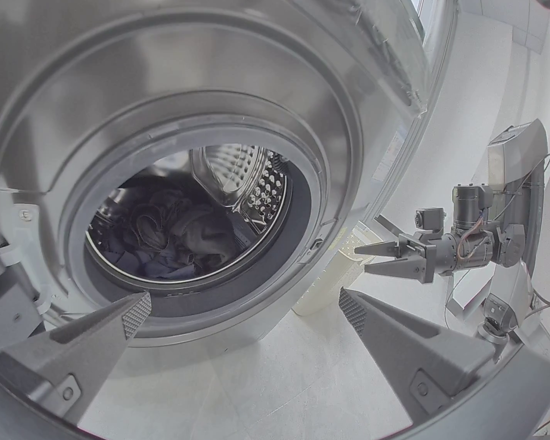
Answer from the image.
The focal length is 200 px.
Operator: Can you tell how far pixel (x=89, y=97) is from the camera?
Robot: About 68 millimeters from the camera.
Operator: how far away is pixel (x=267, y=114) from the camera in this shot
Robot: That's 144 millimeters.
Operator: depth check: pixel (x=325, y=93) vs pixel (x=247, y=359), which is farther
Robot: I'd go with pixel (x=247, y=359).
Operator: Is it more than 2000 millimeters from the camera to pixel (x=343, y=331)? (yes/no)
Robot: No.
